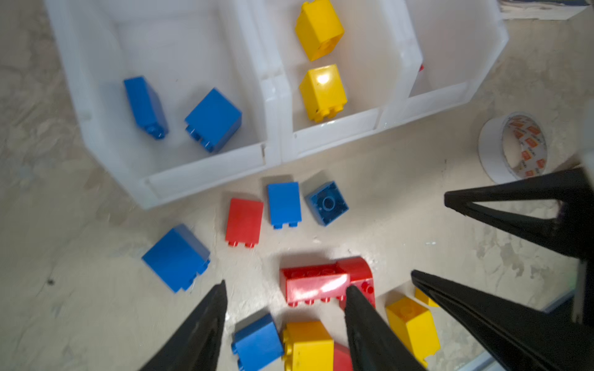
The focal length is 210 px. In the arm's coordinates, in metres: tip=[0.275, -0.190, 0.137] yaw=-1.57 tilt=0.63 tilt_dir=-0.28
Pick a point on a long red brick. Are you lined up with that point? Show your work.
Long red brick: at (313, 282)
Where the gripper would land, going straight down: (260, 250)
Offset right in the picture: about 0.046 m
Offset up in the picture: about -0.024 m
Picture right, in the arm's axes = (cos(yaw), sin(yaw)) = (cos(-1.57), sin(-1.57)) = (0.001, -1.000)
Picture up, in the arm's axes = (-sin(yaw), cos(yaw)) = (1.000, 0.001)
Move = offset right * picture right + offset up * picture up = 0.046 * (0.001, -1.000) + (-0.024) * (1.000, 0.001) = (-0.024, -0.046) m
Target = tip + move = (0.275, -0.190) + (-0.024, -0.046) = (0.251, -0.236) m
Length of the move = sqrt((-0.024)^2 + (-0.046)^2) = 0.052 m
Lined up (within 0.02 m)? 0.052 >= 0.02, so no
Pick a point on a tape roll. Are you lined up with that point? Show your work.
Tape roll: at (514, 144)
Where the gripper would land, going straight down: (260, 250)
Offset right in the picture: about 0.363 m
Offset up in the picture: about 0.124 m
Picture right, in the arm's axes = (cos(yaw), sin(yaw)) = (cos(-1.57), sin(-1.57)) = (0.001, -1.000)
Picture up, in the arm's axes = (-sin(yaw), cos(yaw)) = (1.000, 0.001)
Move = offset right * picture right + offset up * picture up = 0.363 * (0.001, -1.000) + 0.124 * (1.000, 0.001) = (0.124, -0.363) m
Target = tip + move = (0.275, -0.190) + (0.124, -0.363) = (0.399, -0.553) m
Length of the move = sqrt(0.124^2 + (-0.363)^2) = 0.384 m
Lined up (within 0.02 m)? 0.384 >= 0.02, so no
